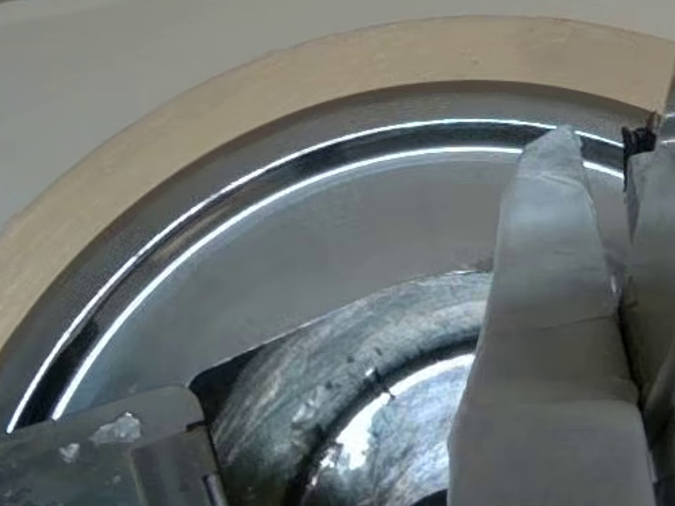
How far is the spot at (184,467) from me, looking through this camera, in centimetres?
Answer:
~17.7 centimetres
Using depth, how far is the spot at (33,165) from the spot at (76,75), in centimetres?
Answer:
~3.1 centimetres
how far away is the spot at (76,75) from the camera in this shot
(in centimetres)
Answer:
~28.8 centimetres
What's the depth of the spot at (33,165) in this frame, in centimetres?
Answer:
~28.1 centimetres
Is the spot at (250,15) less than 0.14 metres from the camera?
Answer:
No
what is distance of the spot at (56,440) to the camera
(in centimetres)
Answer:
~17.6 centimetres
